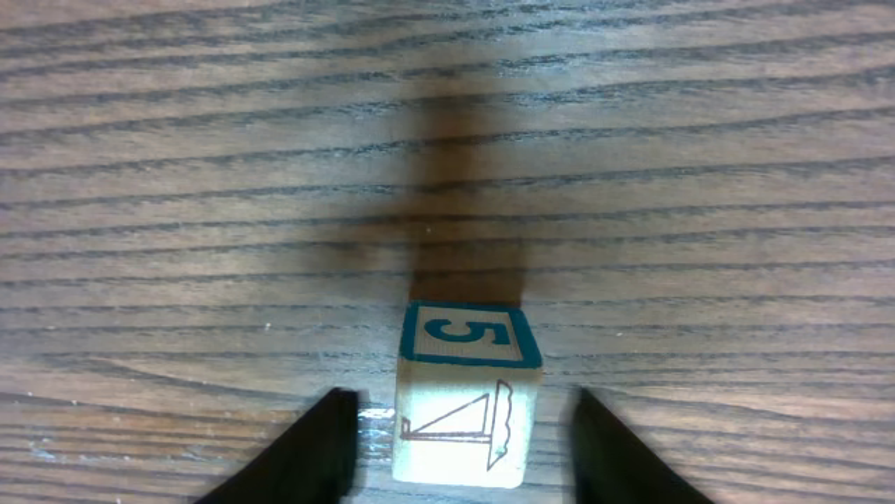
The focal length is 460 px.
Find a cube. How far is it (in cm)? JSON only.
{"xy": [470, 364], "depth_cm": 8.9}
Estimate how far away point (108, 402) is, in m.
0.127
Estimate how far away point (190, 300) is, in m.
0.118
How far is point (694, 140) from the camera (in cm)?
10.5
